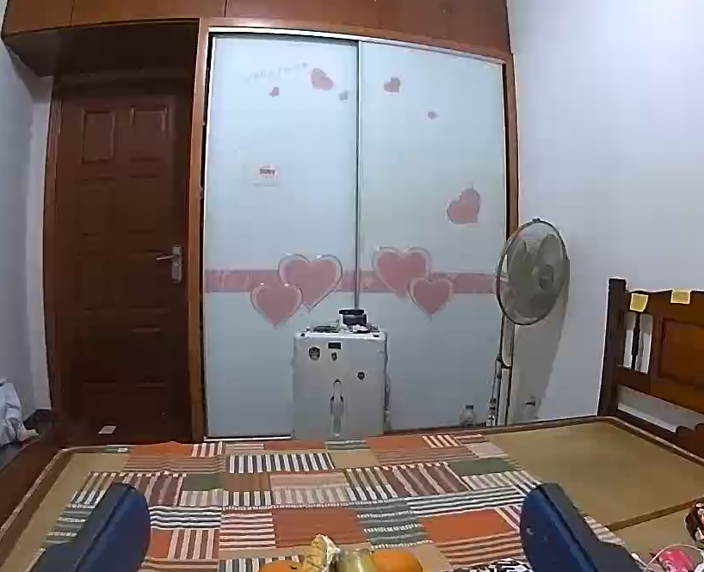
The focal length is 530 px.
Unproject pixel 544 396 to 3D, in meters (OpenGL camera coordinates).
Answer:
(0.899, -0.495, -2.311)

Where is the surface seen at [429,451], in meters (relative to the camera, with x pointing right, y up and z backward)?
(0.225, -0.473, -1.466)

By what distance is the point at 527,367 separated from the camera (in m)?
2.356

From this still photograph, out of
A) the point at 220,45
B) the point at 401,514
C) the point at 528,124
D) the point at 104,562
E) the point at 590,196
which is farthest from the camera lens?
the point at 528,124

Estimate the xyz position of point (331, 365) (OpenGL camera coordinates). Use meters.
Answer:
(-0.077, -0.306, -2.018)

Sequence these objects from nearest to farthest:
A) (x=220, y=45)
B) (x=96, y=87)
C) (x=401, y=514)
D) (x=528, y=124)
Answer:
(x=401, y=514), (x=220, y=45), (x=528, y=124), (x=96, y=87)

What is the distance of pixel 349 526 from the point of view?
1.009 m

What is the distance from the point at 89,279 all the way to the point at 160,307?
44.8cm

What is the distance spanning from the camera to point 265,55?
7.558 ft

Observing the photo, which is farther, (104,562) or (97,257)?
(97,257)

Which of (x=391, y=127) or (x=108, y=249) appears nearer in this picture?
(x=391, y=127)

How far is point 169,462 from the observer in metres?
1.320

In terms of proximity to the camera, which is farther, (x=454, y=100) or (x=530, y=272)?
(x=454, y=100)

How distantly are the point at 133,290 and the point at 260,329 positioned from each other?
90.8cm

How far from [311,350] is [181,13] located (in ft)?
5.471

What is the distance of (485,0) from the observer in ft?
8.259

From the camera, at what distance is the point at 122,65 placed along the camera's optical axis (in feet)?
8.604

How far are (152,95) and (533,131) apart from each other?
205.0 cm

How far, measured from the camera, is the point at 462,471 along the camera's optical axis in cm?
130.8

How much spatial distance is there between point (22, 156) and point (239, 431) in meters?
1.927

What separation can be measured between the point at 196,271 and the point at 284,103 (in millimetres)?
863

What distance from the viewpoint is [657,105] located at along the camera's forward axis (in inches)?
61.89

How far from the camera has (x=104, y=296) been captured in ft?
8.897
